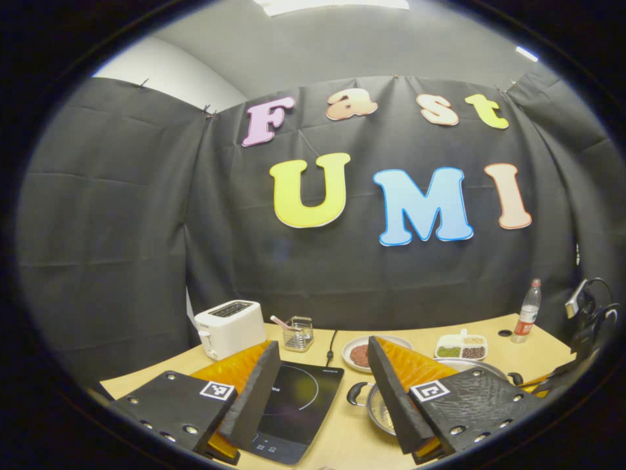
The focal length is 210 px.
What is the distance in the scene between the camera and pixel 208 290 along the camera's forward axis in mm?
906

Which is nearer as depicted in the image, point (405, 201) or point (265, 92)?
point (405, 201)

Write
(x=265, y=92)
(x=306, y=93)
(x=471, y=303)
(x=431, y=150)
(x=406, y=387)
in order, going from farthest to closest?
(x=265, y=92)
(x=306, y=93)
(x=431, y=150)
(x=471, y=303)
(x=406, y=387)

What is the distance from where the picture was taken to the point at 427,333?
57.7 centimetres

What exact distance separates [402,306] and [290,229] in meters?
0.557

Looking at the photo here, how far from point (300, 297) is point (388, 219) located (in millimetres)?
489

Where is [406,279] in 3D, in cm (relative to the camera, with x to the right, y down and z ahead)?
(34.7, 18.6, 70.6)

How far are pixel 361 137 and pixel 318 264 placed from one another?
2.063 feet

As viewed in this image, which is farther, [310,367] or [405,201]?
[405,201]

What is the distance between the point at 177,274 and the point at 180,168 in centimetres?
65.6

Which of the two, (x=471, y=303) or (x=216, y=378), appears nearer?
(x=216, y=378)

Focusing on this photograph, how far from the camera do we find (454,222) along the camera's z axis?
662 mm

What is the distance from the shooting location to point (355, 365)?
0.431 m

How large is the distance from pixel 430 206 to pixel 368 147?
372 millimetres

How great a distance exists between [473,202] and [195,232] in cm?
128.6

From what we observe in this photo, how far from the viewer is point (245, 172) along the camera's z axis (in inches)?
36.25

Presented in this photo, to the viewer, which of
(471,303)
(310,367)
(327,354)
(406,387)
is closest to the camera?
(406,387)

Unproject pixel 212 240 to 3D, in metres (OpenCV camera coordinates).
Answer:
(-0.486, 0.028, 0.923)

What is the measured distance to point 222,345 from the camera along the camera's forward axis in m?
0.463

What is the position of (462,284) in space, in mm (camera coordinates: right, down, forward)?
(573, 217, 632)

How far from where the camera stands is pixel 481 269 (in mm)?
609

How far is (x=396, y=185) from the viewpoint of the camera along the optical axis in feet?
2.400

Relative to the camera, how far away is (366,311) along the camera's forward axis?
74.0 centimetres
